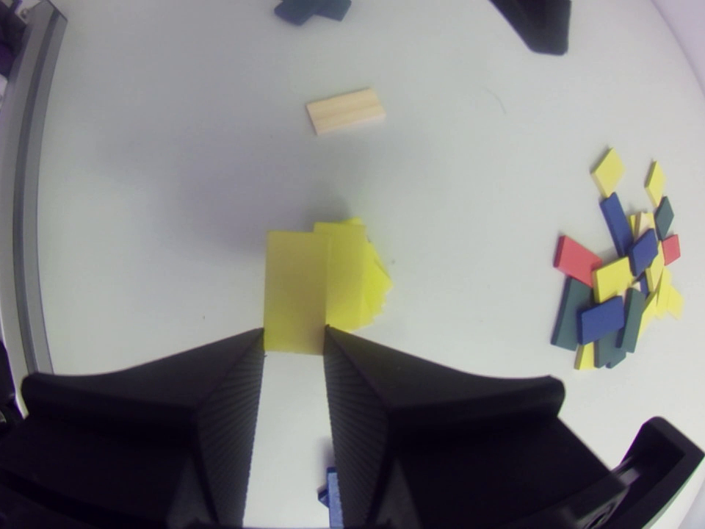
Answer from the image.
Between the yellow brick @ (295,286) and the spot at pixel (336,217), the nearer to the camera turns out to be the yellow brick @ (295,286).
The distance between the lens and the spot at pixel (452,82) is seven inches.
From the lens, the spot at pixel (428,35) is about seven inches away.
